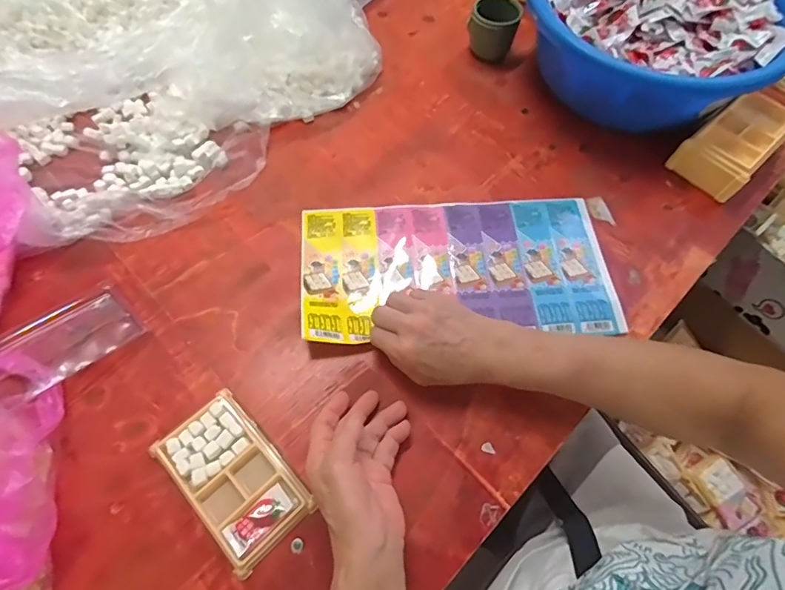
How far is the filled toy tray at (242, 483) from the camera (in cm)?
40.1
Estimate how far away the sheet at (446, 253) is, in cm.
50.4
